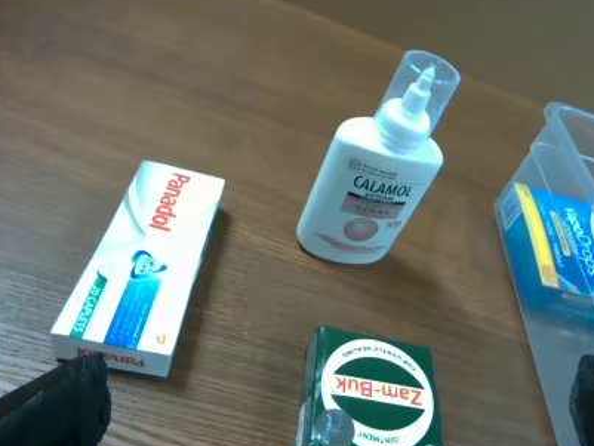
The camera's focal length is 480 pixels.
Which one is more in the foreground, pixel x=563, y=319 or pixel x=79, y=316? Answer: The nearer one is pixel x=79, y=316.
Find the distance between pixel x=436, y=403 and the camera. Answer: Roughly 9.0 inches from the viewpoint.
Camera distance of pixel x=98, y=211? Answer: I'd say 11.5 inches.
Give the 3D distance separating pixel x=98, y=211 and pixel x=191, y=188. Answer: Just about 2.2 inches.
Depth of pixel x=505, y=334 from the viewer? Answer: The depth is 12.0 inches.
Is pixel x=191, y=188 more distant from the camera than 20 inches? Reply YES or NO. Answer: NO
Camera-to-pixel x=36, y=223 range? Answer: It's about 10.9 inches away.
Quick check: how far is pixel x=79, y=316 from pixel x=436, y=403? Answer: It's about 6.7 inches.
